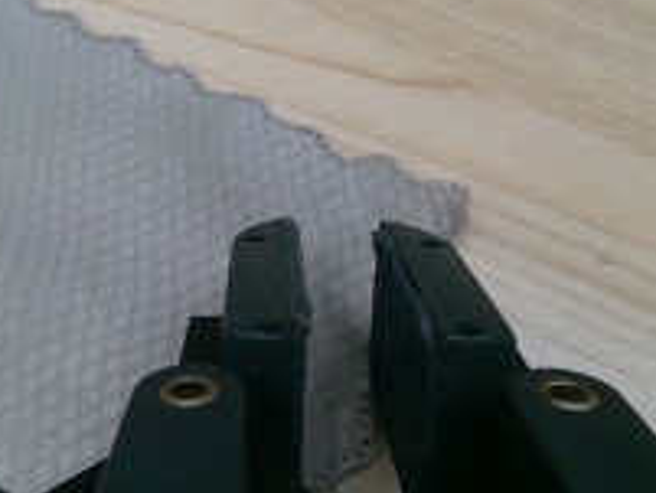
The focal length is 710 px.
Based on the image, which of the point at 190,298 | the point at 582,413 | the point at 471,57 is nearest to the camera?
the point at 582,413

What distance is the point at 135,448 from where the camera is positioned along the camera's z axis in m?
0.06

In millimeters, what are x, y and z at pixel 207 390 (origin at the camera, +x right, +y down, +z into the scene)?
(-13, 15, 72)

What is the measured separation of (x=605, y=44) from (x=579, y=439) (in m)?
0.11

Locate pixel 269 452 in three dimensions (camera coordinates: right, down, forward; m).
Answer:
(-0.006, 0.022, 0.076)

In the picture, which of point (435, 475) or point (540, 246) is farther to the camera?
point (540, 246)

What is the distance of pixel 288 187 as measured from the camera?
0.12m

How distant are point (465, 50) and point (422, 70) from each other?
1.1 centimetres

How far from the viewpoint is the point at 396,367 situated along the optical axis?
3.41 inches

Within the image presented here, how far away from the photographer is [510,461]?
72 millimetres

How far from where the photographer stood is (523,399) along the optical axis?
72 mm

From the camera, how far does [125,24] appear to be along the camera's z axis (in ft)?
0.47

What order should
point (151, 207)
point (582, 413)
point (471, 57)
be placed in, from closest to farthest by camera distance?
point (582, 413)
point (151, 207)
point (471, 57)

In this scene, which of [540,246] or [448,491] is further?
[540,246]

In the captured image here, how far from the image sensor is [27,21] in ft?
0.46

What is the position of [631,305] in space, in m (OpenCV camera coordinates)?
(0.051, 0.010, 0.123)

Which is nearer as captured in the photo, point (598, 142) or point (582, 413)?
point (582, 413)

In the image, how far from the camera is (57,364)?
0.349 ft

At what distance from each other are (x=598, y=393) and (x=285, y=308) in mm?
33

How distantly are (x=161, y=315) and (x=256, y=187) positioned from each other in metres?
0.03

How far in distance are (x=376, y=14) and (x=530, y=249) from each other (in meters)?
0.06

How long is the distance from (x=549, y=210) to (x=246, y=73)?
6.3 cm

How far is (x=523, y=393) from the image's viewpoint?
73 millimetres
